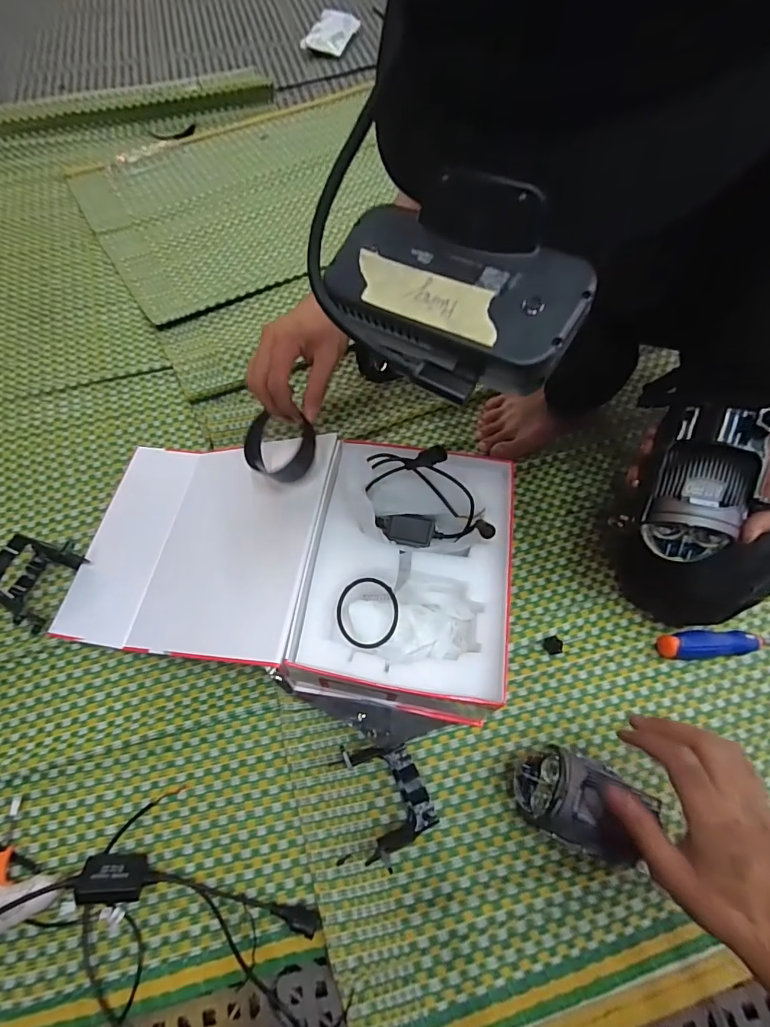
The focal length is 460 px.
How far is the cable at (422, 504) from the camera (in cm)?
54.5
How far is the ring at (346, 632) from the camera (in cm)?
51.9
